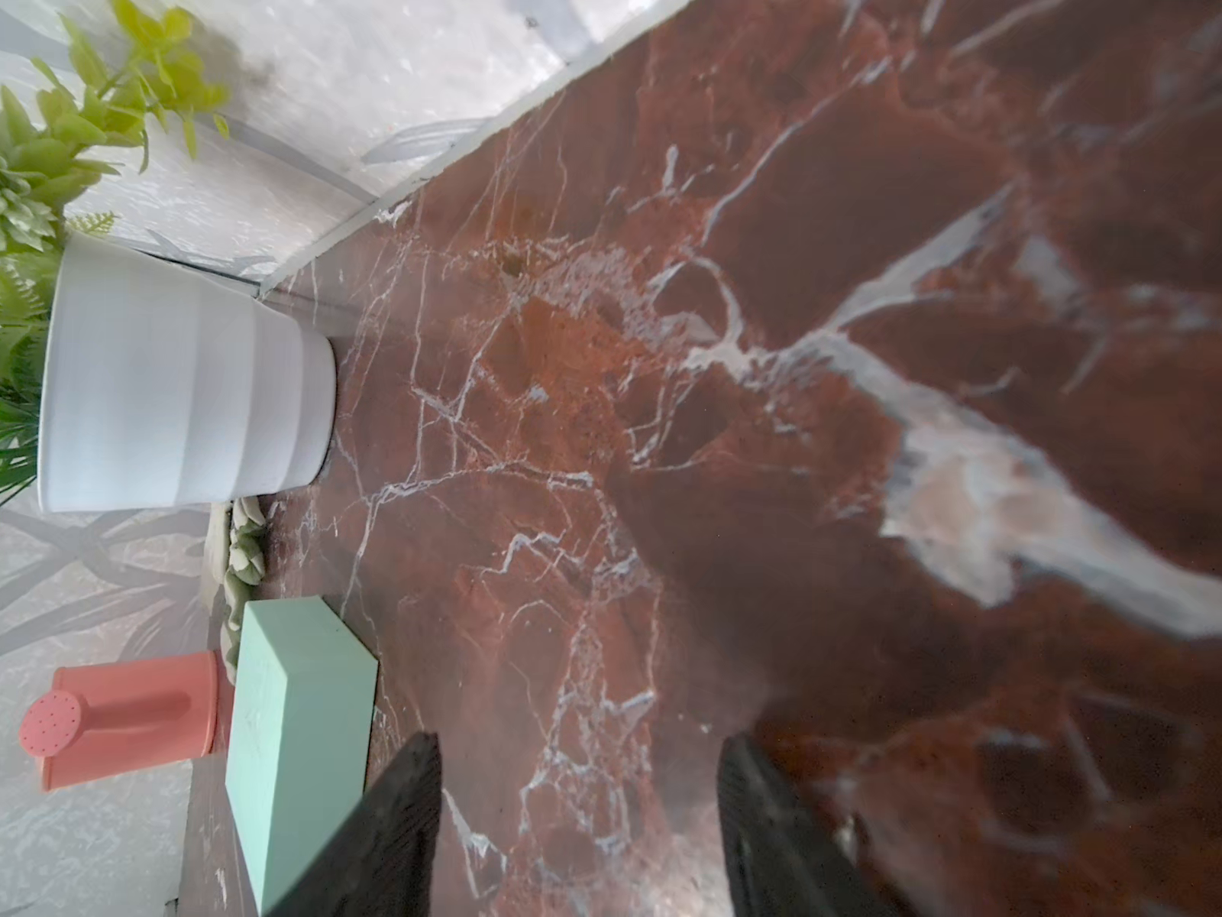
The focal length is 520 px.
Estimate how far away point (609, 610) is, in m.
0.125
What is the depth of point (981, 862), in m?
0.070
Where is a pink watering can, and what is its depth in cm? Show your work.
Location: (120, 716)
Endpoints: (111, 663), (135, 770)
Size in the image = √((135 - 111)² + (770 - 663)²) = 110 px
Actual size ≈ 9.6 cm
Depth = focal length × actual size / size in the image = 520 × 9.6 / 110 = 45.4 cm
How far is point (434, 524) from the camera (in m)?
0.195
